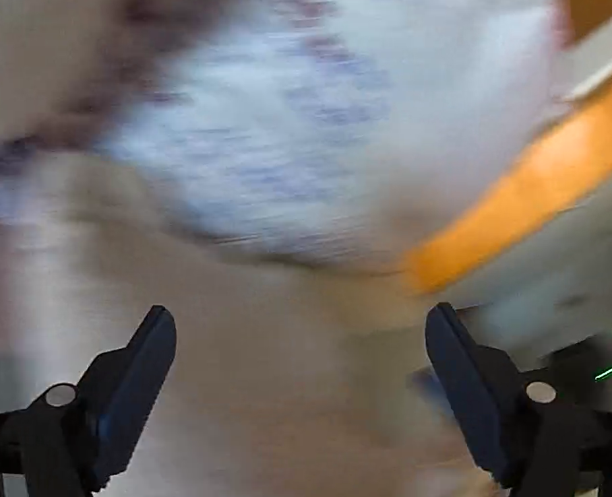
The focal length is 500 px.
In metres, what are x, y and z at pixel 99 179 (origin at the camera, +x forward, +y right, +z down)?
(0.262, -0.123, -0.040)

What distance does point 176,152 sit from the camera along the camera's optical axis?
268mm

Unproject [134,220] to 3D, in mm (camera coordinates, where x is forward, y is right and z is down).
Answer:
(298, -112, -17)

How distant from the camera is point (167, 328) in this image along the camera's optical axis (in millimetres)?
109

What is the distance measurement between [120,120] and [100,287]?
9.4cm

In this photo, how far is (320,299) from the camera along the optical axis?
0.440 metres

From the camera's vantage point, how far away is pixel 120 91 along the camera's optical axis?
223mm

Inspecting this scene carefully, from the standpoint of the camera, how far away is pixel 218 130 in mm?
262

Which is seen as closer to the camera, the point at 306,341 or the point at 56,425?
the point at 56,425

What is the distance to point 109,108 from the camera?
0.230m

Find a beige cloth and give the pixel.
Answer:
[252,428]

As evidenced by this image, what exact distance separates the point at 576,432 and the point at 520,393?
14 millimetres

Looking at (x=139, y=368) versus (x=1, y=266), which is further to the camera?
(x=1, y=266)

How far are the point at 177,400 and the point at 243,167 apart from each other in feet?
0.480

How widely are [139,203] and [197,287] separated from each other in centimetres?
7.1

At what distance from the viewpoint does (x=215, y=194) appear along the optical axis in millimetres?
311

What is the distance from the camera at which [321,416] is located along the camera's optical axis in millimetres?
336

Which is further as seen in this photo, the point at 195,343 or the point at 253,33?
the point at 195,343
